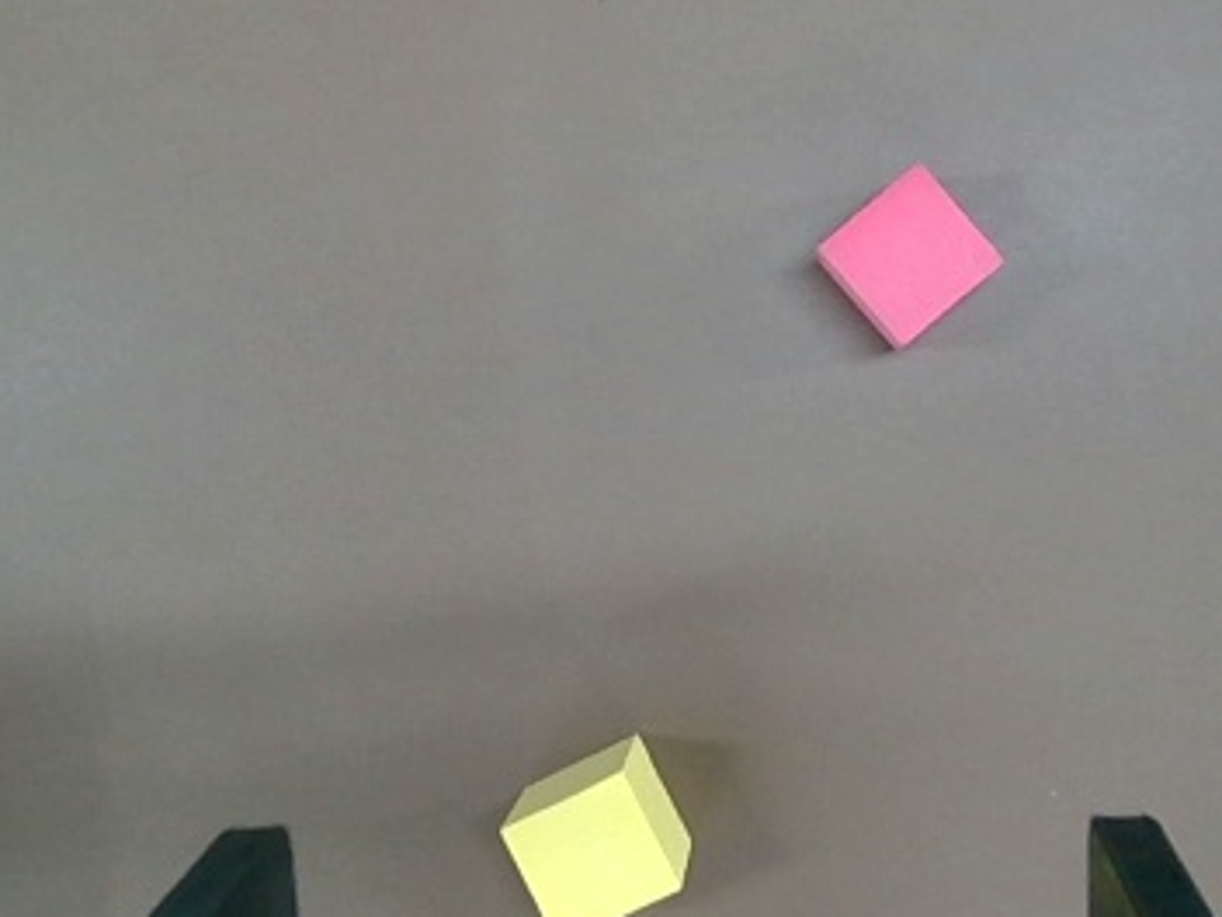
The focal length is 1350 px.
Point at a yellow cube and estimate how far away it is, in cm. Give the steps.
Pixel: (591, 835)
Opposite edges: (522, 877), (672, 805)
Size in the image = sqrt((672 - 522)**2 + (877 - 805)**2) = 166 px
Real size ~ 7.3 cm
Depth = focal length * real size / size in the image = 1350 * 7.3 / 166 = 59.4 cm
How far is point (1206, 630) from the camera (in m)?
0.647
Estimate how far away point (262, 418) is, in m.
0.664
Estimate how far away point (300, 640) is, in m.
0.663
